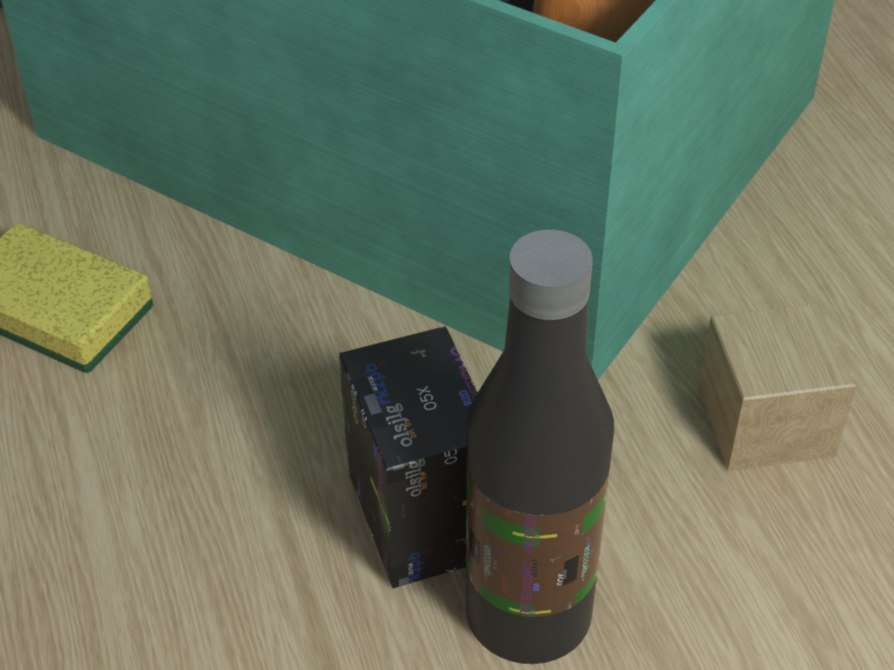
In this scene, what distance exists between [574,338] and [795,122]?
46.0 centimetres

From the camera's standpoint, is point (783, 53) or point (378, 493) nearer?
point (378, 493)

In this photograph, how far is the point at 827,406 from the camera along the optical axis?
74.5 centimetres

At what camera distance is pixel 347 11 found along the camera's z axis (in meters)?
0.728

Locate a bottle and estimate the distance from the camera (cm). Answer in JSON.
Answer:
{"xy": [538, 463], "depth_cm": 59.2}

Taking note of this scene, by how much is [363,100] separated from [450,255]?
0.096 meters

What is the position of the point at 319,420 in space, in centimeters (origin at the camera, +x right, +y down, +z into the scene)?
(-6.7, 4.5, 79.7)

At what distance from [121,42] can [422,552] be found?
34.3cm

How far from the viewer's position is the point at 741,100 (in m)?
0.838

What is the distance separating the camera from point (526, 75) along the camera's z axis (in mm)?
689

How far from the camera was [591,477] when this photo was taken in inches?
23.87

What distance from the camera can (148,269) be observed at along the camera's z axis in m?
0.876

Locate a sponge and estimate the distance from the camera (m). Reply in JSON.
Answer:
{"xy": [66, 297], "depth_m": 0.825}

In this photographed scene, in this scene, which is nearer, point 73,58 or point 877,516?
point 877,516

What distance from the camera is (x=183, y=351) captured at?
0.832 m

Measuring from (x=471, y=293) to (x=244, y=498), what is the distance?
6.46 inches

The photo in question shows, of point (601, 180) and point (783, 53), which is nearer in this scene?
point (601, 180)

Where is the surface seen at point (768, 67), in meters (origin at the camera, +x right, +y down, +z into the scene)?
(0.183, -0.152, 0.859)

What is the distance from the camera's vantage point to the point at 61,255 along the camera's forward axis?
2.784 ft
